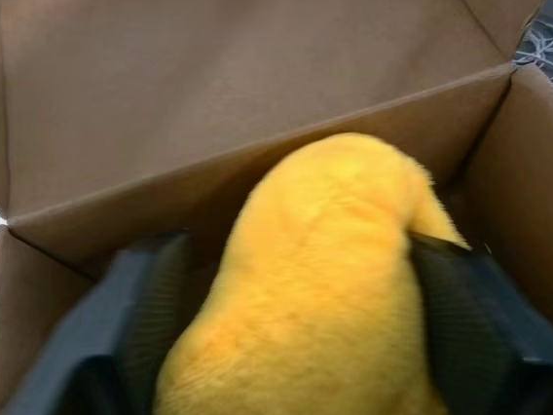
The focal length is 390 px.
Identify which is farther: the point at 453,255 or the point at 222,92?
the point at 222,92

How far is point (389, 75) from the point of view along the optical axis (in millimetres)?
106

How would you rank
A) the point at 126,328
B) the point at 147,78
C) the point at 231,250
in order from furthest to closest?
the point at 147,78, the point at 231,250, the point at 126,328

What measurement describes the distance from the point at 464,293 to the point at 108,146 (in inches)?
3.61

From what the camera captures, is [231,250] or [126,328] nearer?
[126,328]

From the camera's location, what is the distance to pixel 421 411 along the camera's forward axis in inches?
2.82

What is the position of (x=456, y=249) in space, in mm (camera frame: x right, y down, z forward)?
(35, 8, 76)

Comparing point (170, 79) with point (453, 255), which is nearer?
point (453, 255)

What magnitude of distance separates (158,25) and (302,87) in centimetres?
5.6

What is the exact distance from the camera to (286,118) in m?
0.103

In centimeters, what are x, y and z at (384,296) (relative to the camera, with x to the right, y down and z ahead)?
(2.1, 1.8, 7.6)

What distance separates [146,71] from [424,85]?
0.264 feet

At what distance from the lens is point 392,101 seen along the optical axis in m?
0.101

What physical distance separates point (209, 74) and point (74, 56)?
5.0cm

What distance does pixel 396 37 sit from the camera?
11.2 cm

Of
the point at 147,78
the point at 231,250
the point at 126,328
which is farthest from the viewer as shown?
the point at 147,78

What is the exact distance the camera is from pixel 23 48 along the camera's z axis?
129 millimetres

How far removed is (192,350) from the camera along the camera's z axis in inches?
2.70

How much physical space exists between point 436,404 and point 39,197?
0.338 feet

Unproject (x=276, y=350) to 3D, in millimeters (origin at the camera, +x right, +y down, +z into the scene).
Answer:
(0, 25, 67)

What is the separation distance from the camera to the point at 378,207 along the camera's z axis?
0.284 ft

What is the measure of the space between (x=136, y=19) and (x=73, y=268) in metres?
0.084

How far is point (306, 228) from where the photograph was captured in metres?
0.079
